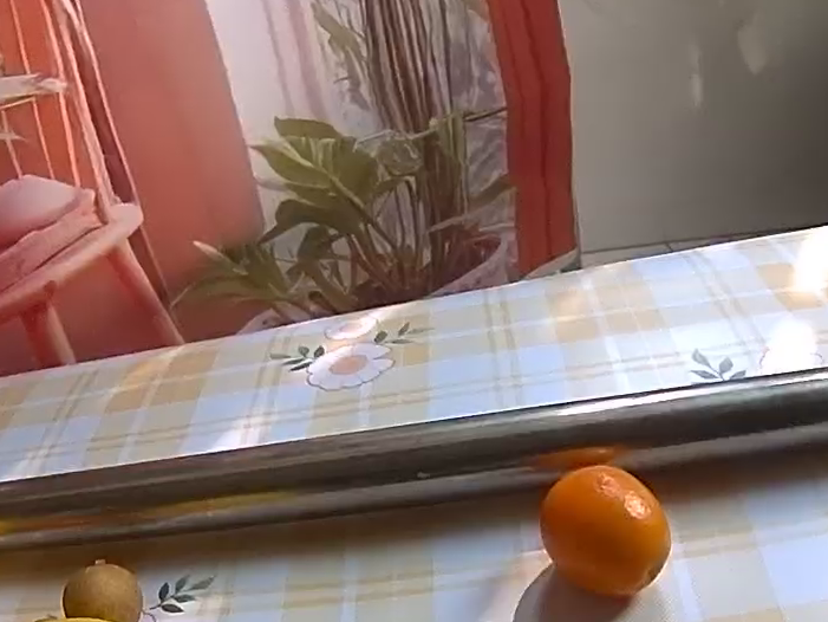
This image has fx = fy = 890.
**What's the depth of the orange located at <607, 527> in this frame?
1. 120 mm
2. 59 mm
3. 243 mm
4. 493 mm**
3

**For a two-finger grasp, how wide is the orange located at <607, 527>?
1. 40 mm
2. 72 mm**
1

